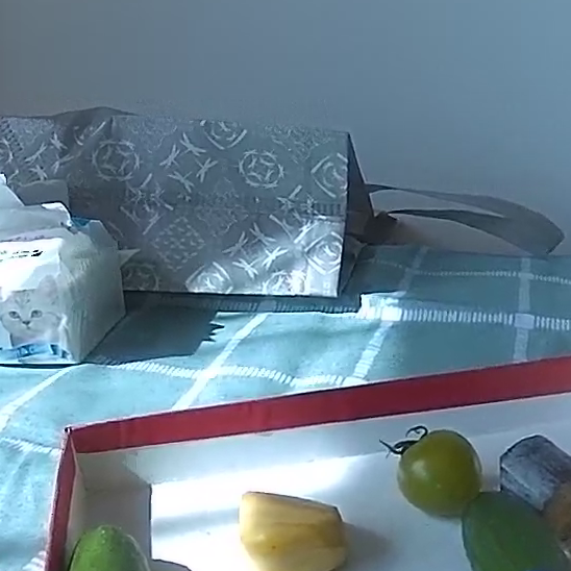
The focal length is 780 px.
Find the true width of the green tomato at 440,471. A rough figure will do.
0.03 metres

